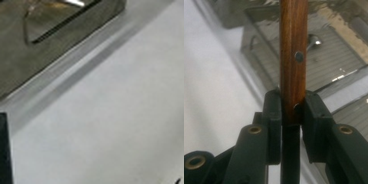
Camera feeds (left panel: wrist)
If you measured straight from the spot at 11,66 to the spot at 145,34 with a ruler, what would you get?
0.118 m.
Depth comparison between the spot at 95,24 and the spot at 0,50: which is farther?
The spot at 95,24.
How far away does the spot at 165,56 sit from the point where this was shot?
0.296 m.
